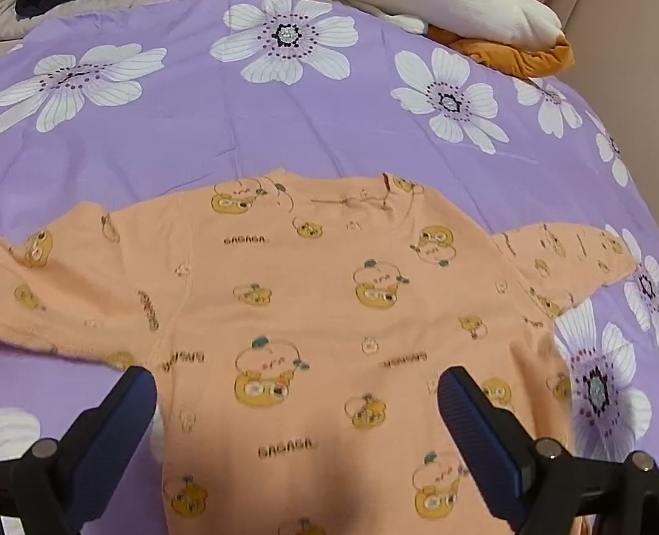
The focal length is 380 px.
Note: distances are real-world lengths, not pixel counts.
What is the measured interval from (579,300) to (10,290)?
507 mm

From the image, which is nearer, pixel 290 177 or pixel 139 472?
pixel 139 472

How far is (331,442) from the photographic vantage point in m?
0.199

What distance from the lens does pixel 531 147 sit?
0.584 metres

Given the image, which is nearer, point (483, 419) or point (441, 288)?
point (483, 419)

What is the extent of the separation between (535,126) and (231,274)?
2.238 ft

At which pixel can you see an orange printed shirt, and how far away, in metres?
(301, 322), 0.242 metres

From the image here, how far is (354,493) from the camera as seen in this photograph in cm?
18.3

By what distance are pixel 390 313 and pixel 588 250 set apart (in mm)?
363

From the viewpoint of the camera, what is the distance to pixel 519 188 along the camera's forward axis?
1.551ft

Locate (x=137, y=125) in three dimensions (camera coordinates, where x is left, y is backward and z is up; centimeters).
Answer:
(19.7, -33.1, 14.9)

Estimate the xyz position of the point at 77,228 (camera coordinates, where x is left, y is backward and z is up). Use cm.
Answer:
(17.3, -21.5, 2.8)

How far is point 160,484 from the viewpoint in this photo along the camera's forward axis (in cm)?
16.1

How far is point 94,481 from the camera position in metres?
0.063

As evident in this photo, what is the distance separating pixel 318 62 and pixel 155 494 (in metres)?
0.554

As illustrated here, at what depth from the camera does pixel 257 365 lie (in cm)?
21.5

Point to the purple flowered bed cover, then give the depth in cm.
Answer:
[179, 144], 32.9 cm

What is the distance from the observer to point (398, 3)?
1.985 feet

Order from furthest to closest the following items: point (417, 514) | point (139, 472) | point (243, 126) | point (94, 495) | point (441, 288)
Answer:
point (243, 126)
point (441, 288)
point (417, 514)
point (139, 472)
point (94, 495)
